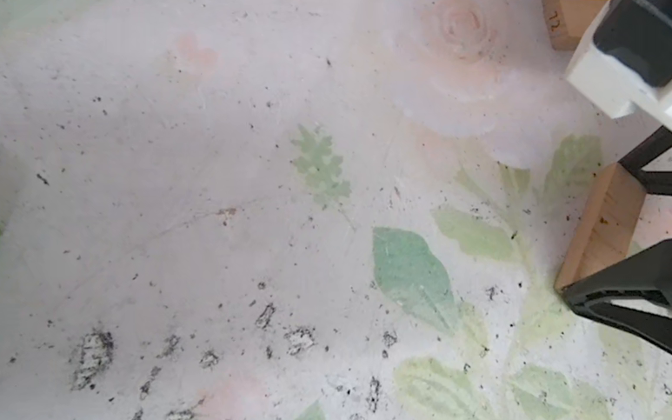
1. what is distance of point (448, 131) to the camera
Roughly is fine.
roughly 0.28 metres
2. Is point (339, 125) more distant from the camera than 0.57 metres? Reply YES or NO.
NO
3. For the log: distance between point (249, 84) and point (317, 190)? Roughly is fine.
roughly 0.05 metres
